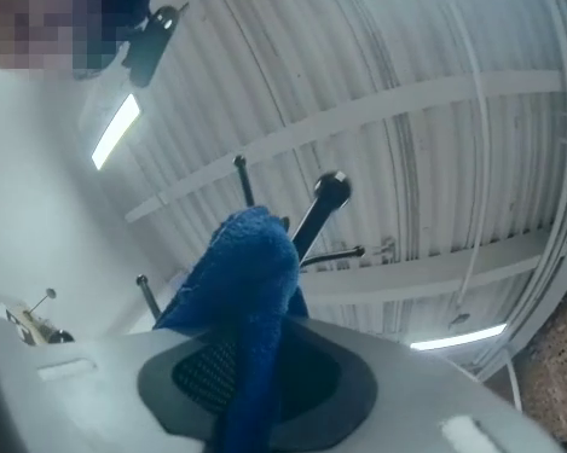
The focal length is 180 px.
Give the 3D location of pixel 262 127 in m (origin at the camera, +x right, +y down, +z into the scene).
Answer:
(-0.167, -0.867, 1.461)

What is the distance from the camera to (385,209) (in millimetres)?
1581

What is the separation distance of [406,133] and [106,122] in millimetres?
3707

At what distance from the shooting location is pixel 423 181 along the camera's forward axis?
1.345 m

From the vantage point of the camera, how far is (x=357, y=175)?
1495mm

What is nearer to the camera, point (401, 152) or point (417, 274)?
point (401, 152)

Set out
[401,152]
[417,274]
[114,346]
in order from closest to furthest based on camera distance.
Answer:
[114,346], [401,152], [417,274]

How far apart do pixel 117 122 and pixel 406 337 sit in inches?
183.11

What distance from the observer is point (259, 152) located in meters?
1.325

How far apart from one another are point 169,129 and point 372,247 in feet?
8.448

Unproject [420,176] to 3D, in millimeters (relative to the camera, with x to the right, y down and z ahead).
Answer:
(1158, -407, 1336)

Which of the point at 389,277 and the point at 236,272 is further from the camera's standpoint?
the point at 389,277

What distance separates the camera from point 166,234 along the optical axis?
276.3 centimetres

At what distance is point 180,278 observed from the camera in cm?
311.9

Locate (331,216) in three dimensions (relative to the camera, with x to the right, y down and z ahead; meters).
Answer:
(0.476, -0.094, 1.774)

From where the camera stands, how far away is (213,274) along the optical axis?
0.082 meters

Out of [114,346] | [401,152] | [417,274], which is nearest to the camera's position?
[114,346]

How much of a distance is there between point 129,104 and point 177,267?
2950 millimetres

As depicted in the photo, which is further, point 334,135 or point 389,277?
point 389,277

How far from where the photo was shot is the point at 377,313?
2.357 m

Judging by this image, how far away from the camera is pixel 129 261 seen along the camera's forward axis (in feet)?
7.777

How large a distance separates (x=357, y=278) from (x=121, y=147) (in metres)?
3.671

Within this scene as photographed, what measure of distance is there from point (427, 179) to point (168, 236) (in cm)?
353.1
